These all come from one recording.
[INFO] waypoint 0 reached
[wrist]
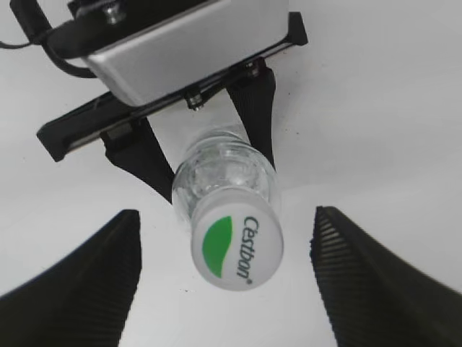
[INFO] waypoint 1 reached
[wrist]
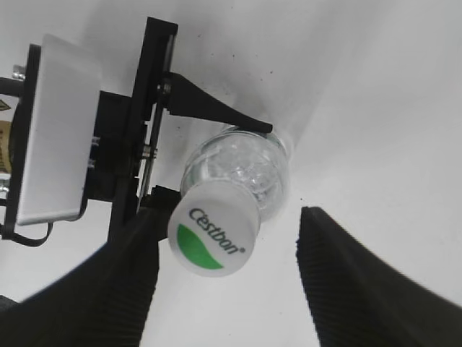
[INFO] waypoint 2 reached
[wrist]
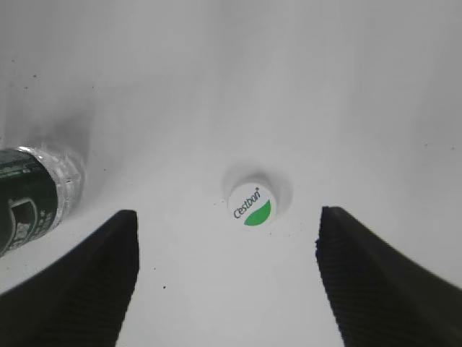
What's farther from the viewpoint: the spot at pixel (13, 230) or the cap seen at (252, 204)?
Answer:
cap seen at (252, 204)
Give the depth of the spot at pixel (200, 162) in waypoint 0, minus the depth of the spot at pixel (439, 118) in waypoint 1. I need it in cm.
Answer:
-10
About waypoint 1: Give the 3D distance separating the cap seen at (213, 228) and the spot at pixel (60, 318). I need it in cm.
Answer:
6
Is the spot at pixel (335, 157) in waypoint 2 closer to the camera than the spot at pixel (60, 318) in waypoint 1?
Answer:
No
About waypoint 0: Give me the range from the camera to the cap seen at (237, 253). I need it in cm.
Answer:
12
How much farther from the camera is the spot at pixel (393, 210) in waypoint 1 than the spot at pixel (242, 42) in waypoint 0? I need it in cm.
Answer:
16
